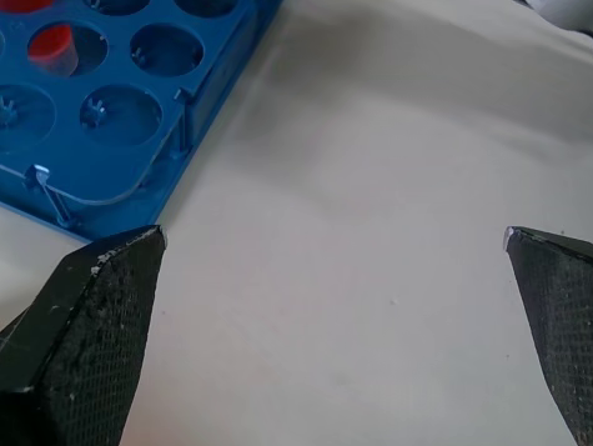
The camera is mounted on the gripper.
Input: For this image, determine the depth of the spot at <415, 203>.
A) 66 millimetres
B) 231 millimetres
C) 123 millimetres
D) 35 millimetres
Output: B
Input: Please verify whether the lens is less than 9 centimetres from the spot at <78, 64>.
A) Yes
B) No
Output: B
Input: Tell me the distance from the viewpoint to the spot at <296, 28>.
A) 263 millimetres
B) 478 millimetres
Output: A
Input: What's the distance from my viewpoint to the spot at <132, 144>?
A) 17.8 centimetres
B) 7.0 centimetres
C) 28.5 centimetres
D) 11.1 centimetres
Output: A
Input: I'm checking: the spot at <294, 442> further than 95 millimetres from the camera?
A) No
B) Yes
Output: B
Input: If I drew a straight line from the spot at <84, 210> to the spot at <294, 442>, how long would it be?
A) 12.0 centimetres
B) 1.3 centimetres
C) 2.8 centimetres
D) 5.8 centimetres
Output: A
